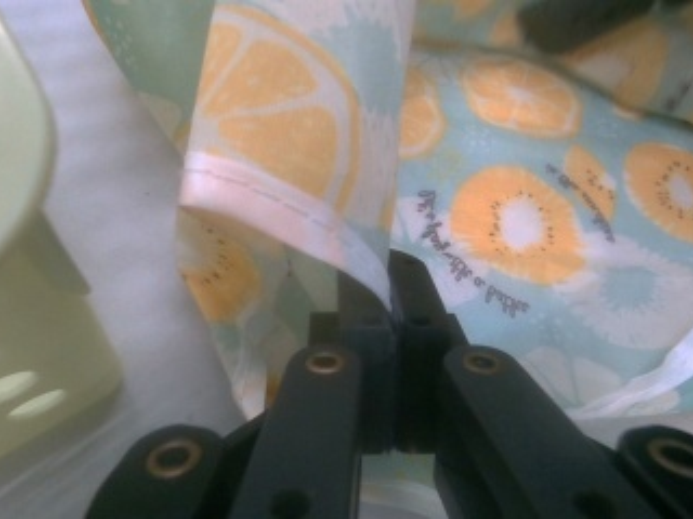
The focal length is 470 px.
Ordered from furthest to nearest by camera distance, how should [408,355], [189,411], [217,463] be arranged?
[189,411]
[408,355]
[217,463]

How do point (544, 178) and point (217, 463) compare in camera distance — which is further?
point (544, 178)

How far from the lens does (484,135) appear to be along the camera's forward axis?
0.557ft

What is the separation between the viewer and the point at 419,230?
0.145 metres

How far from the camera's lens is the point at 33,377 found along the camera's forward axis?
7.3cm

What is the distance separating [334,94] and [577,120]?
0.140 meters

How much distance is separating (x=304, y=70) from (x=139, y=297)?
7.4 cm

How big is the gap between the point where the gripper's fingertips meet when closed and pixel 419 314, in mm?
32

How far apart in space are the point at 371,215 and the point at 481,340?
0.192 ft

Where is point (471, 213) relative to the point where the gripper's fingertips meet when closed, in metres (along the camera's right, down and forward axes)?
(0.034, -0.022, 0.039)

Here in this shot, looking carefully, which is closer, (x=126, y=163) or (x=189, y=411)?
(x=189, y=411)

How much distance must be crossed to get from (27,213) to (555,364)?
5.23 inches

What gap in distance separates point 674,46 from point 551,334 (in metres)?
0.133

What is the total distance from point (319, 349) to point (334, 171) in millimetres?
30

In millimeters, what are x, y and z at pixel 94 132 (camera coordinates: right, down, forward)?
(-76, -38, 139)

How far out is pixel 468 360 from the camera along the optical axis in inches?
2.86

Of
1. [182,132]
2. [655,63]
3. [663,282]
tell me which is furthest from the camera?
[655,63]

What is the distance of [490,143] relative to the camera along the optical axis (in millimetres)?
169

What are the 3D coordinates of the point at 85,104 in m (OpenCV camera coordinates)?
(-0.081, -0.048, 0.143)

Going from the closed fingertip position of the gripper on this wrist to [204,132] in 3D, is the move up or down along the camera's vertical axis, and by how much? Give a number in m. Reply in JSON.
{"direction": "up", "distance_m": 0.027}

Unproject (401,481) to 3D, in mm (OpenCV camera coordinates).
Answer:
(10, 42, 88)

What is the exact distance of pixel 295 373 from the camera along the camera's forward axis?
69mm

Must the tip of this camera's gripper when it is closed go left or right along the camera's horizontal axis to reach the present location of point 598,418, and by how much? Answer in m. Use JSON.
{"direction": "right", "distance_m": 0.053}

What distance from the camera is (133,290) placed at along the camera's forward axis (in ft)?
0.391

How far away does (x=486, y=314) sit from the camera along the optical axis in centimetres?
13.6

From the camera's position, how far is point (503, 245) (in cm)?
14.9
